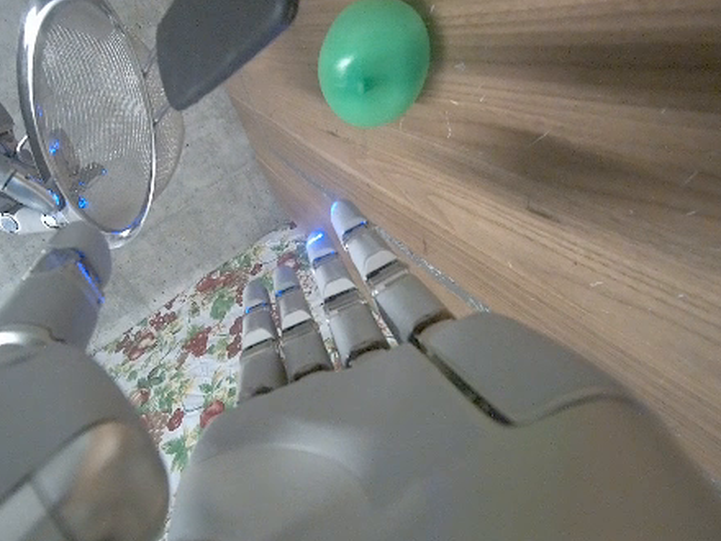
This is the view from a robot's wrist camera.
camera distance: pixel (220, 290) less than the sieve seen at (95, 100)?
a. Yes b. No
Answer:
b
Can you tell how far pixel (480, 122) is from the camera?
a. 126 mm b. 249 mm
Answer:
b
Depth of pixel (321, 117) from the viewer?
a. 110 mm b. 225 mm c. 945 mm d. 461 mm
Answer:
d
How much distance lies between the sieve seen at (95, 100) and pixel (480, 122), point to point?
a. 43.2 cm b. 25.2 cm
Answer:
b
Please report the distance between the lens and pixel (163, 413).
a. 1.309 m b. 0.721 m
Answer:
b
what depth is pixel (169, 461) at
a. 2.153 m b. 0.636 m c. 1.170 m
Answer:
b
